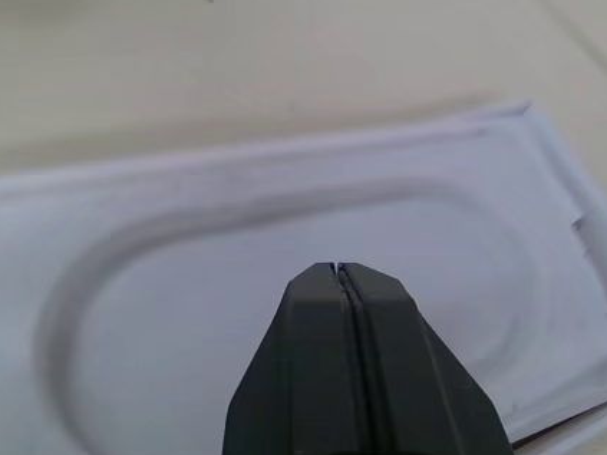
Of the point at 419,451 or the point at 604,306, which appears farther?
the point at 604,306

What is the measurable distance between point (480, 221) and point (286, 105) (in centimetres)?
6.7

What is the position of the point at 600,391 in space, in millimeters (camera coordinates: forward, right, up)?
(132, 69, -38)

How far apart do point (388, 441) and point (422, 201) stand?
10.1cm

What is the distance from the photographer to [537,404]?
12.7 cm

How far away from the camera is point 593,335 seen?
0.140 m

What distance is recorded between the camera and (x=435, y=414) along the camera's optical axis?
6.1cm

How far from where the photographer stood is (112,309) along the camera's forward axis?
0.109m

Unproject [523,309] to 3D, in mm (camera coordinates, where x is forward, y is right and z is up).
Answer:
(138, 53, -20)

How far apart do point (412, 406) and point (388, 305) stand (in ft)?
0.055

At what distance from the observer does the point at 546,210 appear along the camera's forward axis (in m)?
0.171

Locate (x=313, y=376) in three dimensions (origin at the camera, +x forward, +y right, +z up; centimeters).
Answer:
(6.4, 0.1, -1.7)

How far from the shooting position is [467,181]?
15.6 cm

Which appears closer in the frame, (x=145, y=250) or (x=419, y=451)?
(x=419, y=451)

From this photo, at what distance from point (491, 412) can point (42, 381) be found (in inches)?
2.98

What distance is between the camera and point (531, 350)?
133mm

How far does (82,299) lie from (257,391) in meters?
0.056

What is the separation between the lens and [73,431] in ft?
0.311

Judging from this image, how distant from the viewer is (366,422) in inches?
2.37

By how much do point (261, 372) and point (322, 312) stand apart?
0.011 metres
